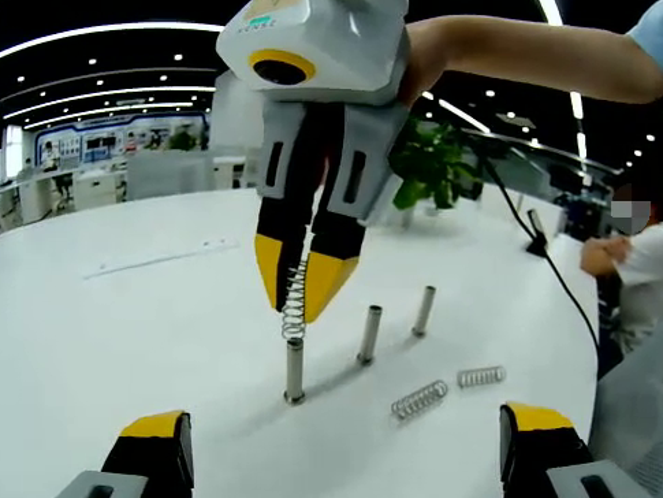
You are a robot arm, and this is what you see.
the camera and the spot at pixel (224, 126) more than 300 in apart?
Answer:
no
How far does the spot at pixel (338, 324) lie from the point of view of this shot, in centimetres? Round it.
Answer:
Approximately 31 cm.
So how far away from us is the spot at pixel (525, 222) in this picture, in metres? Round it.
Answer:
The spot at pixel (525, 222) sits about 1.22 m away.
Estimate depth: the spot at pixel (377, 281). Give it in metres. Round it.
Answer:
The depth is 0.43 m.
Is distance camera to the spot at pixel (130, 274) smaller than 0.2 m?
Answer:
no
